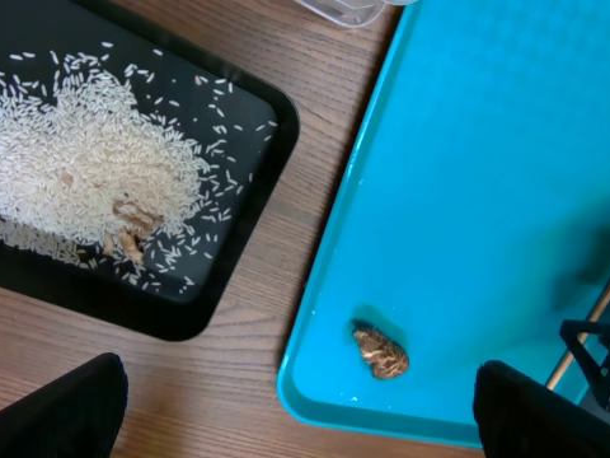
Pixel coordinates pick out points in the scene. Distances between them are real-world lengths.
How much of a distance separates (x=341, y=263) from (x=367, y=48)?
6.27 inches

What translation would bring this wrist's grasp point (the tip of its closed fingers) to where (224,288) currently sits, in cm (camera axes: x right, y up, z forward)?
(-5.9, -1.0, 21.2)

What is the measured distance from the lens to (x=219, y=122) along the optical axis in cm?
28.0

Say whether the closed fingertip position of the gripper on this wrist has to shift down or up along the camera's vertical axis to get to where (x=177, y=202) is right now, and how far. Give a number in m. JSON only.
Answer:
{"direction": "up", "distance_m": 0.052}

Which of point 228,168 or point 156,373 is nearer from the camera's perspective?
point 228,168

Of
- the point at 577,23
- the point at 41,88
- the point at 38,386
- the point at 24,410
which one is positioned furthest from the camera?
the point at 38,386

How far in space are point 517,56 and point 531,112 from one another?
4.4 centimetres

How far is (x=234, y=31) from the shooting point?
0.27m

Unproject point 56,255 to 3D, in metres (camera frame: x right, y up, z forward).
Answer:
(-0.176, -0.018, 0.290)

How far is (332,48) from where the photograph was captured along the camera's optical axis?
0.28 meters

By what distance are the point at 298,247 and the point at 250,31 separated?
0.510 ft

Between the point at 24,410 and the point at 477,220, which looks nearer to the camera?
the point at 24,410

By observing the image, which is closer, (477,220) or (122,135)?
(122,135)

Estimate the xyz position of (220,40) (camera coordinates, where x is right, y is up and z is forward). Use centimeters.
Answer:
(-5.5, 12.2, 26.6)

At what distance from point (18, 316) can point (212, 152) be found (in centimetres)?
19.1

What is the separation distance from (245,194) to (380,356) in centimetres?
16.7

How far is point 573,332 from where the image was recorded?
34.4cm

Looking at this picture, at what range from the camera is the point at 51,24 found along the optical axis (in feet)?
0.81

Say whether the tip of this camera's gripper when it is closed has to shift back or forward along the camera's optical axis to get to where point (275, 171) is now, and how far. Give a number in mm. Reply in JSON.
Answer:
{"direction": "forward", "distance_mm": 194}

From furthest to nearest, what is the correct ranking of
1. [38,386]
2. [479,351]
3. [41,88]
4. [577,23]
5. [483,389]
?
[479,351], [38,386], [577,23], [41,88], [483,389]

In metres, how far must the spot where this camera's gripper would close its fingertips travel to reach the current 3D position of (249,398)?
0.29

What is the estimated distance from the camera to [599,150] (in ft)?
1.09

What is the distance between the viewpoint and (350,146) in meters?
0.30

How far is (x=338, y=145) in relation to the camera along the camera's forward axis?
30.1 centimetres

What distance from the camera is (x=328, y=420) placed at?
0.36 metres

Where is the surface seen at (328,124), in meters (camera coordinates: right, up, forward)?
(0.017, 0.075, 0.295)

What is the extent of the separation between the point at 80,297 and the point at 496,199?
325 mm
